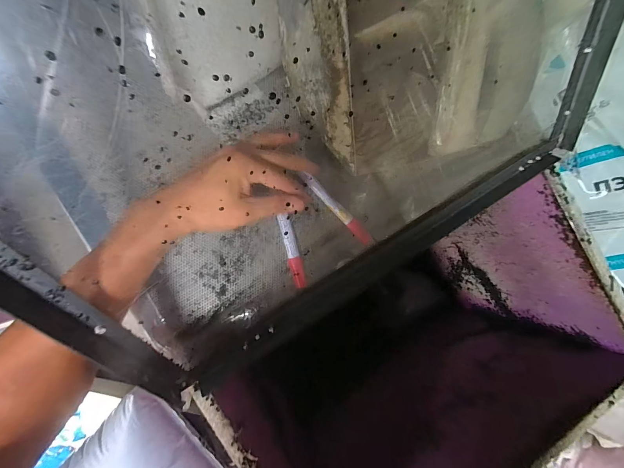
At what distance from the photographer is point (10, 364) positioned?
0.230 meters

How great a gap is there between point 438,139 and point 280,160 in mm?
194

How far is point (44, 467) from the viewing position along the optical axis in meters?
0.809

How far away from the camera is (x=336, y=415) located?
2.352 feet

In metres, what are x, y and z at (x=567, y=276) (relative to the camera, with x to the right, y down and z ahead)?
(0.475, 0.080, 0.558)

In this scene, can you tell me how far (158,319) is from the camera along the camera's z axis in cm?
36.0

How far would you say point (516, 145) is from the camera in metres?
0.458

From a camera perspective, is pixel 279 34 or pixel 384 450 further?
pixel 384 450

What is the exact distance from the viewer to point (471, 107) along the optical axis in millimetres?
350

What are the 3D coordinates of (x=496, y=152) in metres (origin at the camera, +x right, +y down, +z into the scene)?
(0.282, -0.124, 0.457)

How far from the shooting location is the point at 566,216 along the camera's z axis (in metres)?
0.496

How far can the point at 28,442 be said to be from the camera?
234 mm

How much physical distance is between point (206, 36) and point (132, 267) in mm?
230

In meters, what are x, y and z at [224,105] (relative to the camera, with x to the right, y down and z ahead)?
(-0.111, -0.162, 0.378)

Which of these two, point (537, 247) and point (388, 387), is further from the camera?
point (388, 387)

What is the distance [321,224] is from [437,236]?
16.1 centimetres

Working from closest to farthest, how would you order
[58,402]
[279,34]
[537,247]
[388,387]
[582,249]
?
[58,402], [279,34], [582,249], [537,247], [388,387]

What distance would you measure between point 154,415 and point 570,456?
142.8cm

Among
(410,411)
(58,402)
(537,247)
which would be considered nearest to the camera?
(58,402)

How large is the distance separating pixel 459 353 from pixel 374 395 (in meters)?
0.234

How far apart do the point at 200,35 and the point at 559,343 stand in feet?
2.798

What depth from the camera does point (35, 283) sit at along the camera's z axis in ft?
0.704
